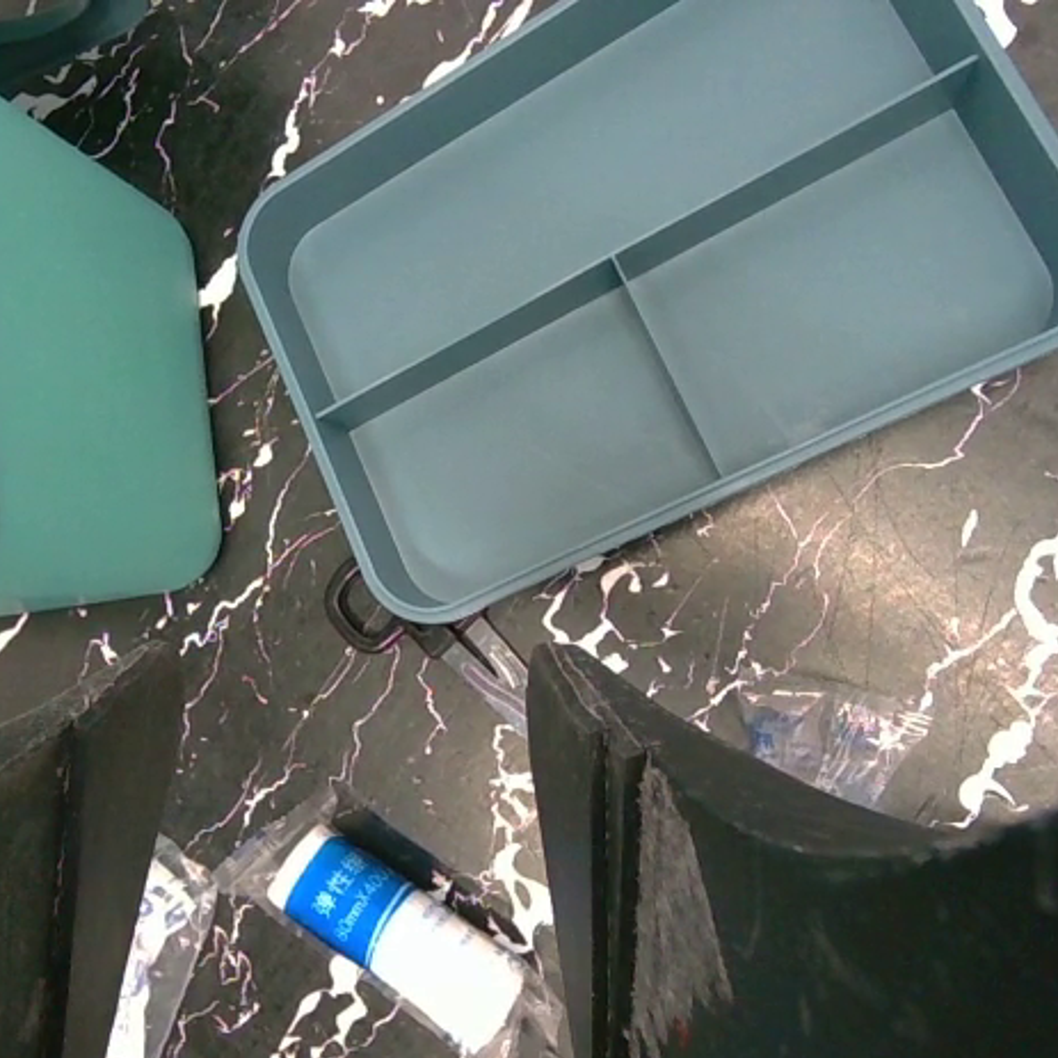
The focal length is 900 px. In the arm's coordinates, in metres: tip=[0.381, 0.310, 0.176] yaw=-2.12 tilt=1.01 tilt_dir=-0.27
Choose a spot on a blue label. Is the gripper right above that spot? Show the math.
Blue label: pixel (346, 896)
Going straight down, the gripper lands at: (552, 641)
Offset right in the picture ≈ -0.061 m
Offset up in the picture ≈ -0.081 m
Picture right, in the arm's axes = (cos(yaw), sin(yaw)) = (cos(-2.12), sin(-2.12)) = (-0.522, -0.853)
Picture up, in the arm's axes = (-sin(yaw), cos(yaw)) = (0.853, -0.522)
Move = offset right × picture right + offset up × picture up = -0.061 × (-0.522, -0.853) + (-0.081) × (0.853, -0.522) = (-0.037, 0.094) m
Goal = tip + move = (0.381, 0.310) + (-0.037, 0.094) = (0.344, 0.404) m
Distance to move = √((-0.037)² + 0.094²) = 0.101 m
Lined up (within 0.02 m)? 0.101 ≥ 0.02, so no
